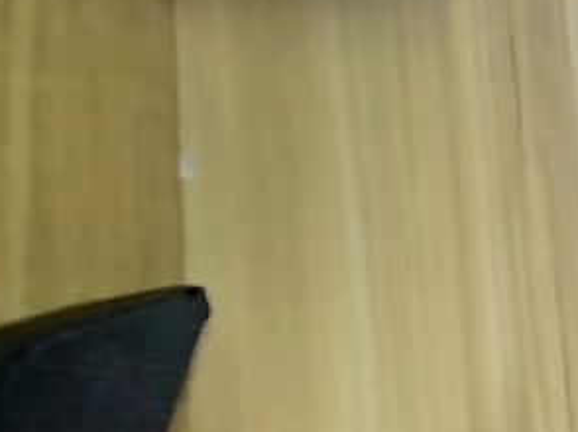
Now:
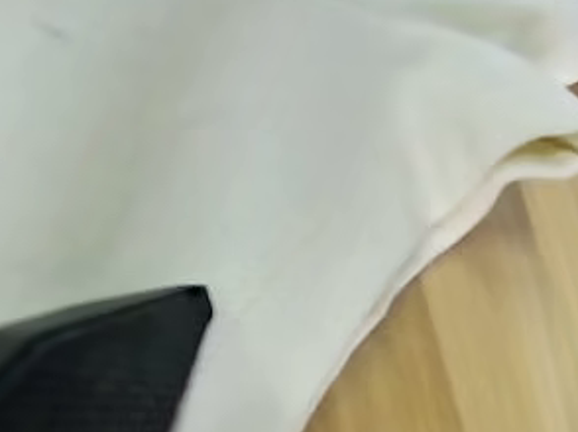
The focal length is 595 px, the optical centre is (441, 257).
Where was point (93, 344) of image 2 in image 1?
on the gripper
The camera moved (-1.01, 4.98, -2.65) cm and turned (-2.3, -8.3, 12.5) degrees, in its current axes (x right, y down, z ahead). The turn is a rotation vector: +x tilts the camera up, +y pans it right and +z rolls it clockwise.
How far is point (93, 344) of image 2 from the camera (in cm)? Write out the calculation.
In image 1: it moves with the camera, so can't triangulate
Estimated depth: about 7.0 cm
